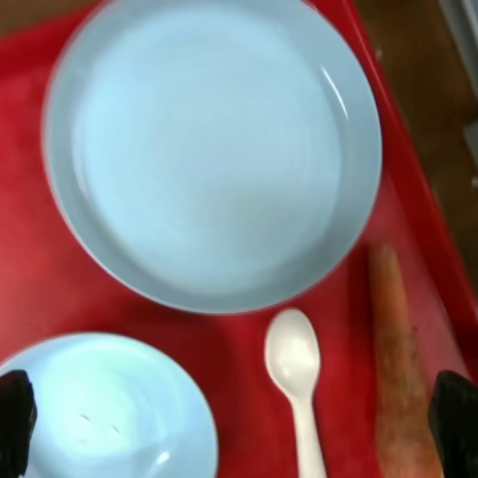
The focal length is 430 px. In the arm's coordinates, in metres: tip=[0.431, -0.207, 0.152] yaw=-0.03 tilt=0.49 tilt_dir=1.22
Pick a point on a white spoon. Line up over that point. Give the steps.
White spoon: pixel (292, 353)
Spot straight below the gripper: (191, 305)
Error right in the image ≈ 0.060 m
Error up in the image ≈ -0.032 m
Image right, in the arm's axes = (cos(yaw), sin(yaw)) = (cos(-0.03), sin(-0.03)) = (1.000, -0.030)
Image up, in the arm's axes = (-sin(yaw), cos(yaw)) = (0.030, 1.000)
Move = error right × image right + error up × image up = 0.060 × (1.000, -0.030) + (-0.032) × (0.030, 1.000) = (0.059, -0.034) m
Target = tip + move = (0.431, -0.207) + (0.059, -0.034) = (0.490, -0.241) m
Length of the move = √(0.059² + (-0.034)²) = 0.068 m
Lined up to begin with (within 0.02 m)? 0.068 ≥ 0.02, so no
